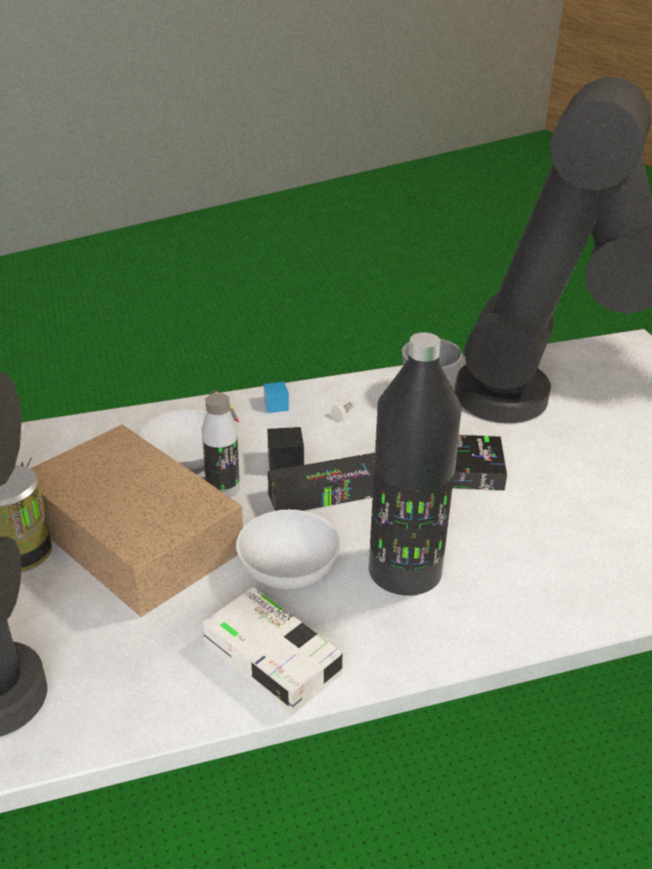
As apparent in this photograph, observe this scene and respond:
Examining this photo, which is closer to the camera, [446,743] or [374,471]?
[374,471]

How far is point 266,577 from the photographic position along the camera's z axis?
3.333 feet

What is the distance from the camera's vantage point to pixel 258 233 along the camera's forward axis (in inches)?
138.30

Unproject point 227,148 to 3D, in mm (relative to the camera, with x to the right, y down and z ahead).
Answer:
(-390, -1137, 3647)

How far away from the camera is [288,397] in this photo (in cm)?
135.0

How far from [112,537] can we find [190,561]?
92 millimetres

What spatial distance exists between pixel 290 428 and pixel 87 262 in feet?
7.450

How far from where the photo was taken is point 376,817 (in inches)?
60.01

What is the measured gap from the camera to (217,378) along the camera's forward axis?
2.648m

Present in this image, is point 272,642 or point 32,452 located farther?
point 32,452

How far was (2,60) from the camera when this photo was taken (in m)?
3.005

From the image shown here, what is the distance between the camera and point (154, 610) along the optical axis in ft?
3.380

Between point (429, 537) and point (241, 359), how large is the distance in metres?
1.802

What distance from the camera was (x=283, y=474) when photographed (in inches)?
46.15

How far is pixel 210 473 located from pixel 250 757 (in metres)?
0.683

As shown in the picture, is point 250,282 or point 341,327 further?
point 250,282

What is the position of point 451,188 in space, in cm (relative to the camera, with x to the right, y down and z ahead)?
(53.8, -105.6, 393.7)

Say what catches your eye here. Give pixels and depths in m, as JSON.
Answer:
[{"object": "bolt", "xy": [340, 411], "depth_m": 1.330}, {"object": "box", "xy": [322, 483], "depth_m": 1.159}]
